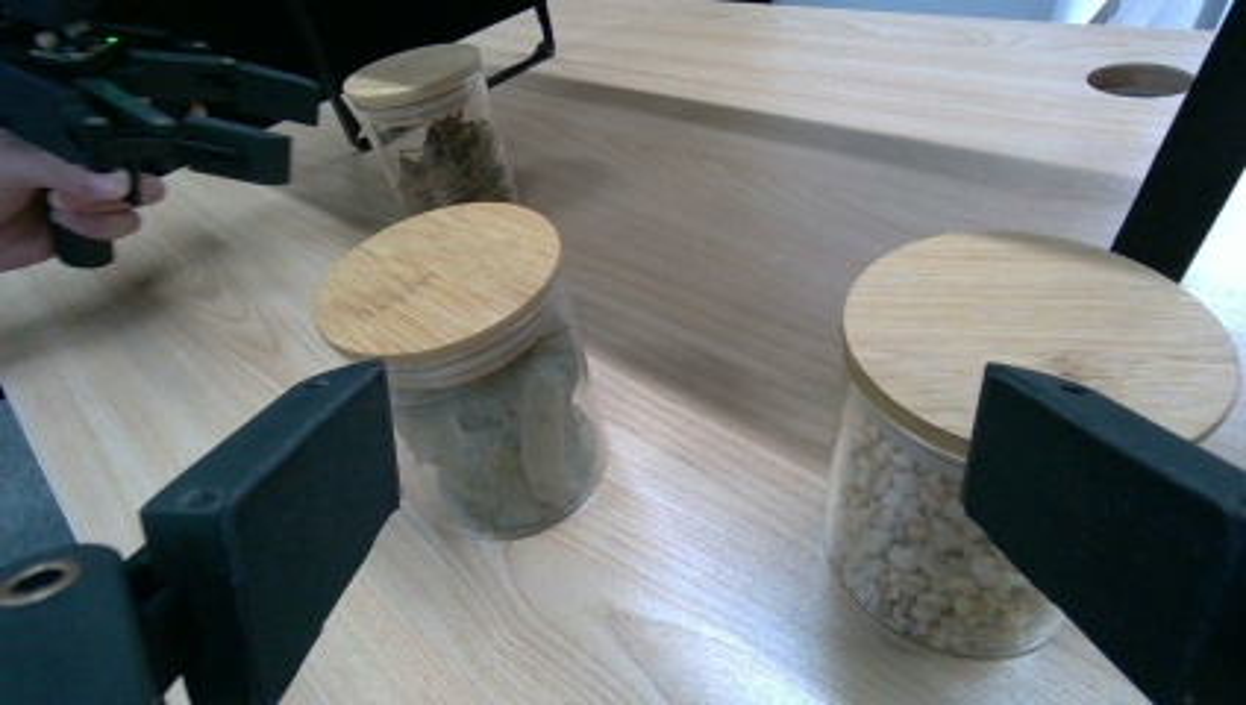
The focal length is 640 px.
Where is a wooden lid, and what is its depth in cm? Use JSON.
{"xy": [430, 292], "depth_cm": 16.3}
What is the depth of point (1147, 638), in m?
0.067
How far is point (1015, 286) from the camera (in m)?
0.135
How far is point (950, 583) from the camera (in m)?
0.140
